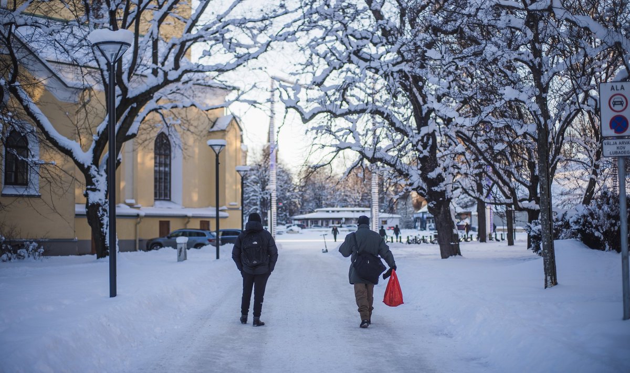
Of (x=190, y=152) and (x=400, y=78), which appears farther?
(x=190, y=152)

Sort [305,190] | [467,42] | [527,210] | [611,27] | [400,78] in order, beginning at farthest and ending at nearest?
[305,190], [527,210], [400,78], [467,42], [611,27]

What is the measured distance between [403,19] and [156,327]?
12.7 metres

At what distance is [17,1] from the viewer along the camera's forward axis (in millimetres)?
21406

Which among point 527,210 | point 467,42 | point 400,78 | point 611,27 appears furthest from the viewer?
point 527,210

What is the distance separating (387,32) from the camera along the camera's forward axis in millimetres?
19266

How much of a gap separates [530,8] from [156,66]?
45.2 ft

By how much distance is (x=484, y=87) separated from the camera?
13289 mm

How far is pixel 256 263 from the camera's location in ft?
30.0

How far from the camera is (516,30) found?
11.8 meters

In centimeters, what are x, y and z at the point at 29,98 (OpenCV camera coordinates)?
(-963, -297, 1853)

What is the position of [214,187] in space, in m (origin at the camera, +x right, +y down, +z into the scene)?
(-8.27, 0.04, 45.25)

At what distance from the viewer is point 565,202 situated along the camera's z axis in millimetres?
33750

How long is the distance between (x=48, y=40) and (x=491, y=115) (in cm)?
1388

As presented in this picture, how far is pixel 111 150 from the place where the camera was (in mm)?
10969

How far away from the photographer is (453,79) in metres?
16.3

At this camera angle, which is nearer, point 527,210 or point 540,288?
point 540,288

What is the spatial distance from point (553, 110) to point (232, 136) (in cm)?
3354

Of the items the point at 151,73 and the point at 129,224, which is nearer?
the point at 151,73

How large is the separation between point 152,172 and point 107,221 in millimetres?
20879

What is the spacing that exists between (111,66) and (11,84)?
23.7 feet

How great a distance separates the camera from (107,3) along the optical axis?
19359 mm

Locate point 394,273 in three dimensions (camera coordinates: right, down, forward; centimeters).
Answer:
(140, 153, 967)
